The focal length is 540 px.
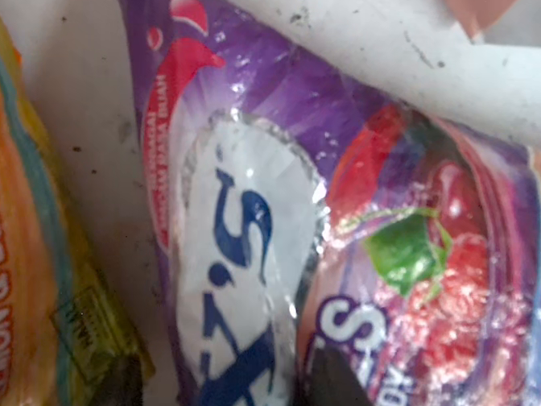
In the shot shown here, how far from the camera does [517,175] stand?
106mm

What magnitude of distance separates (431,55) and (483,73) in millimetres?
15

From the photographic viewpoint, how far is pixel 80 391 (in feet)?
0.37

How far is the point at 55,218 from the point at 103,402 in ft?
0.09

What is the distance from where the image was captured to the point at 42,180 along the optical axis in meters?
0.09

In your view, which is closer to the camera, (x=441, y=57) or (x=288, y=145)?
(x=288, y=145)

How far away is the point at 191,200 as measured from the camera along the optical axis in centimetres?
8.1

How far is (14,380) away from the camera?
10.0 centimetres

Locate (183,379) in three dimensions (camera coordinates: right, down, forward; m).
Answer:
(-0.013, 0.022, 0.083)

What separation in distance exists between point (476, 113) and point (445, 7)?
0.03 m

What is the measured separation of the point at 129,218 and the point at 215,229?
0.04 meters

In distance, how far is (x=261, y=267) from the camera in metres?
0.08

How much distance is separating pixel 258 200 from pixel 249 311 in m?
0.01

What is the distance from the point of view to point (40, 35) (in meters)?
0.10

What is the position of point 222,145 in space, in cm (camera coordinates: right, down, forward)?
(-0.7, -0.8, 8.1)

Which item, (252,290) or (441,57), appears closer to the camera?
(252,290)

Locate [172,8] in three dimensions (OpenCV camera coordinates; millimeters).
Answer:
(-15, -28, 80)

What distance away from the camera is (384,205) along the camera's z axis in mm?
92

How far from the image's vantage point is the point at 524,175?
0.11 metres
